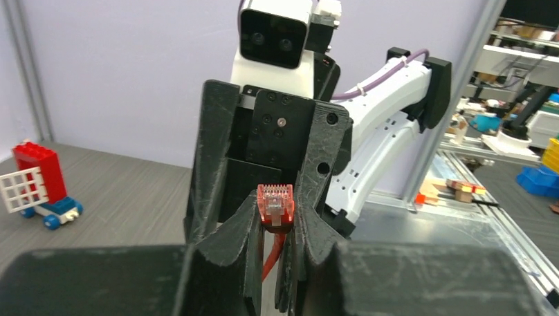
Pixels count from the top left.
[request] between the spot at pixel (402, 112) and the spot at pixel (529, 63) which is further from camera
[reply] The spot at pixel (529, 63)
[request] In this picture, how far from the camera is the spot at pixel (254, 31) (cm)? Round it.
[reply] Roughly 18 centimetres
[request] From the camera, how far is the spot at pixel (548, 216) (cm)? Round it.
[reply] Roughly 254 centimetres
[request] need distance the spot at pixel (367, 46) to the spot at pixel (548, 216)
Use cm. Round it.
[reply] Roughly 295 centimetres
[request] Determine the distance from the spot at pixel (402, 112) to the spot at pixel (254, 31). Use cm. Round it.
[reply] Roughly 36 centimetres
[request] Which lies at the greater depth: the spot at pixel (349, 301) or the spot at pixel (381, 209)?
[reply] The spot at pixel (381, 209)
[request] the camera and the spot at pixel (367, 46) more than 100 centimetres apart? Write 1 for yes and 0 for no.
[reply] 0
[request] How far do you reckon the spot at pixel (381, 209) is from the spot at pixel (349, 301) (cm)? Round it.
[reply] Roughly 78 centimetres
